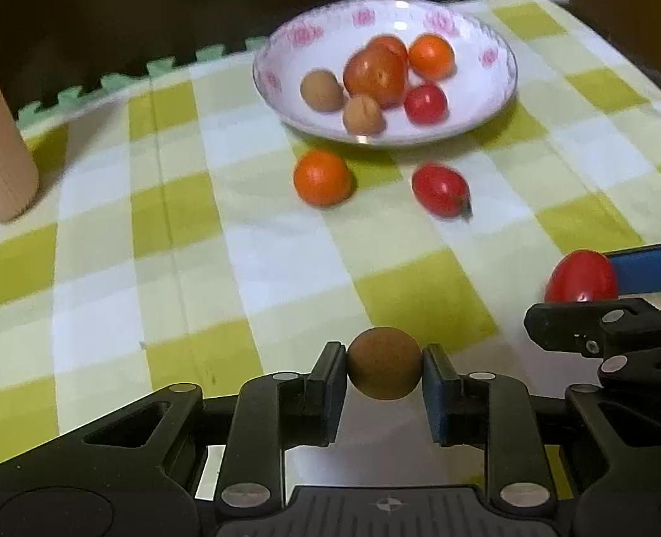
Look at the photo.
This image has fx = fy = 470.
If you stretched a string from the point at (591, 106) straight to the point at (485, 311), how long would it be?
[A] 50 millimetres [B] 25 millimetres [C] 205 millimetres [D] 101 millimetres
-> [C] 205 millimetres
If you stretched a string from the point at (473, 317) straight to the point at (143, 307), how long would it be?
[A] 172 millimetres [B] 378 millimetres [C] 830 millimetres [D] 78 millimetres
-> [A] 172 millimetres
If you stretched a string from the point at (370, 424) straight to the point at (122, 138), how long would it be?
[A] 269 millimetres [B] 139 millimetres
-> [A] 269 millimetres
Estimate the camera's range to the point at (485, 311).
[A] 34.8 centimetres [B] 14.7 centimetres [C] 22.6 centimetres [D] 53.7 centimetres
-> [C] 22.6 centimetres
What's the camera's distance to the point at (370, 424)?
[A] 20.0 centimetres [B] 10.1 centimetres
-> [A] 20.0 centimetres
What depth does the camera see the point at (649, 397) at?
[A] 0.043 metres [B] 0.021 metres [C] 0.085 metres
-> [C] 0.085 metres
